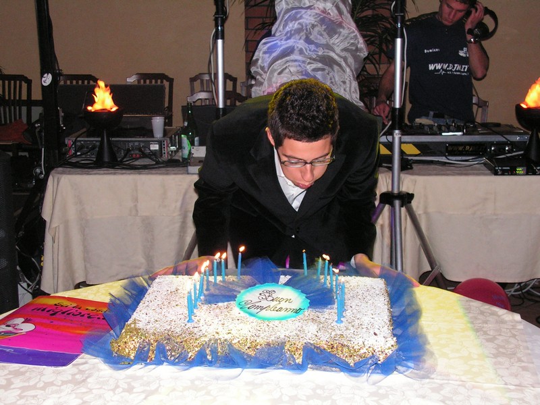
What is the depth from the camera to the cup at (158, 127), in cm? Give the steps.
Edge pixels: (157, 116), (157, 138)
Real size across the line of sight ~ 11.3 cm
Size in the image = 138 - 116 = 22 px
Focal length ~ 830 px
Depth = focal length * real size / size in the image = 830 * 11.3 / 22 = 426.3 cm
